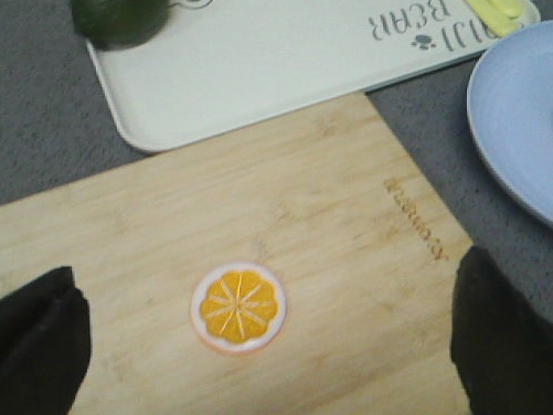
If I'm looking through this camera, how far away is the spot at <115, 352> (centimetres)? 31.3 centimetres
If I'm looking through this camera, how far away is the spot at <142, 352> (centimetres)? 31.3 centimetres
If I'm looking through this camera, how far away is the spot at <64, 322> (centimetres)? 9.2 centimetres
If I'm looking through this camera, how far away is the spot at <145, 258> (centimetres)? 34.3 centimetres
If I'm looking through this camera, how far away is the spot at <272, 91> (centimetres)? 43.4 centimetres
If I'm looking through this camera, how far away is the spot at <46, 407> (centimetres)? 8.8 centimetres
